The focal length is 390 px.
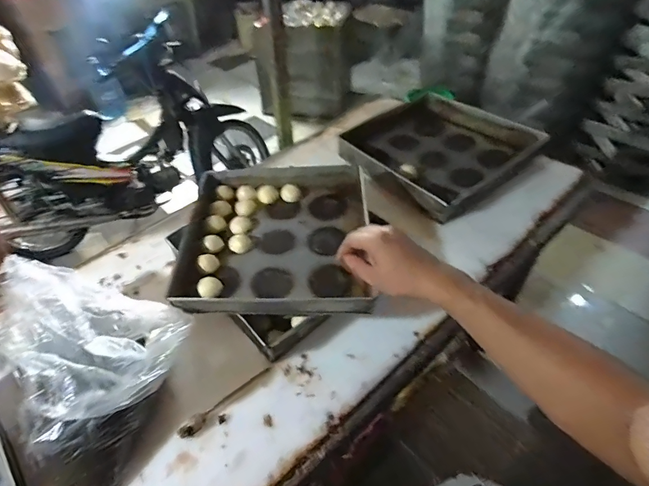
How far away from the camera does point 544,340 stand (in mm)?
441

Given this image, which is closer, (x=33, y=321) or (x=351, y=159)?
(x=33, y=321)

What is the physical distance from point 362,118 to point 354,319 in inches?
32.28

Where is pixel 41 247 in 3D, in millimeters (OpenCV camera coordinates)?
(-1615, 26, 2052)

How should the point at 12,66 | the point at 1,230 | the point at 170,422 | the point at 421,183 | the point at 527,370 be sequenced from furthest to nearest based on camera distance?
the point at 1,230, the point at 12,66, the point at 421,183, the point at 170,422, the point at 527,370

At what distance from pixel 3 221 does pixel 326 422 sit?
2.110m

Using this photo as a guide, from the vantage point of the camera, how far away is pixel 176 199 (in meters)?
2.351

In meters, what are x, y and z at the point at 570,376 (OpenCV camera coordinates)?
(0.247, 0.136, 0.425)

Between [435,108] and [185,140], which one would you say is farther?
[185,140]

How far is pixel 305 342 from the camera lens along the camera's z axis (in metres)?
0.782

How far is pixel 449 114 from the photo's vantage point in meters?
1.319

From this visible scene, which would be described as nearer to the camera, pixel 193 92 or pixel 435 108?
pixel 435 108

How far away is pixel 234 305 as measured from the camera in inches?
28.92

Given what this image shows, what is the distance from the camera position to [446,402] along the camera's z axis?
5.553 feet

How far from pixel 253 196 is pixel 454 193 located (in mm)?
538

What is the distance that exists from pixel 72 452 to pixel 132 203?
1824mm

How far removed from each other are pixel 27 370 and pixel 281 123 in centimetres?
241.9

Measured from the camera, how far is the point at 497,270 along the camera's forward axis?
1012 mm

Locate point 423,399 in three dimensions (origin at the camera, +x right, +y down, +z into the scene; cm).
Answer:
(37.8, 61.2, 156.5)

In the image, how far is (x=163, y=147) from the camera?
216.6 cm

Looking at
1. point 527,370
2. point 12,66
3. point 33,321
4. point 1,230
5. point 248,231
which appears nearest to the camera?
point 527,370

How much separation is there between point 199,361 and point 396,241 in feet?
1.814

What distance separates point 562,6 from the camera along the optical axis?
2292 millimetres
